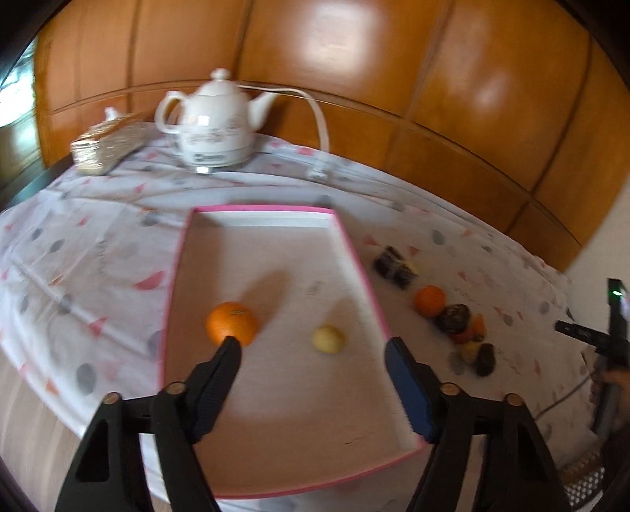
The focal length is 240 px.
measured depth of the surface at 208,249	27.1 centimetres.
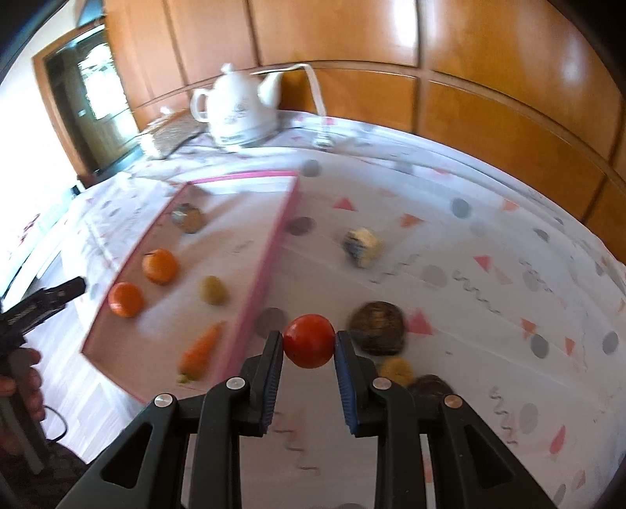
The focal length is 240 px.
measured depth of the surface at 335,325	20.6 centimetres.
